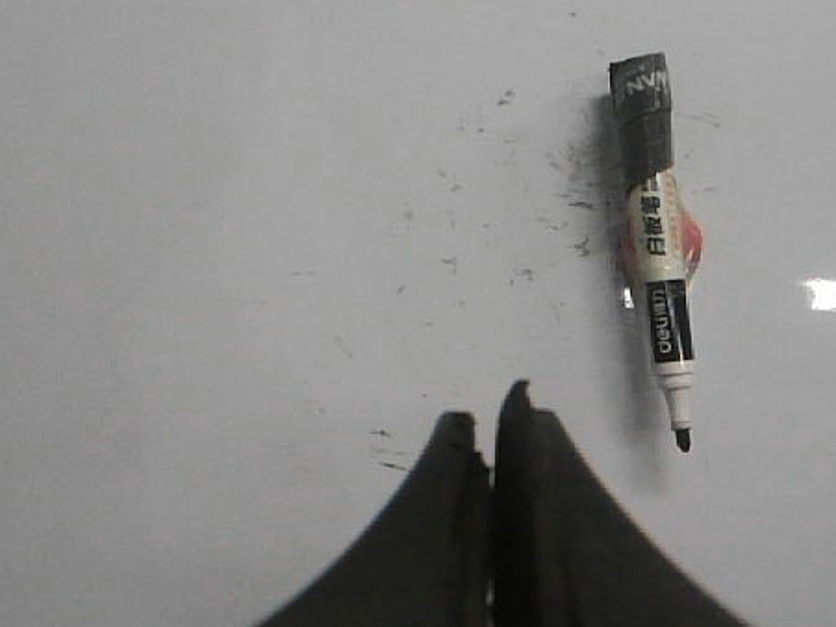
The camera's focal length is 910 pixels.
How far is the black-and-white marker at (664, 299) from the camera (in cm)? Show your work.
True size ~ 13.2 cm
Edge pixels: (649, 55), (673, 434)
Apparent size = sqrt((673 - 649)**2 + (434 - 55)**2) = 380 px
Distance from the camera = focal length * true size / apparent size = 910 * 13.2 / 380 = 31.6 cm
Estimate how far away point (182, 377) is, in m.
0.35
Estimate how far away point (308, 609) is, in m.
0.07
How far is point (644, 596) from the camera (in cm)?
7.8
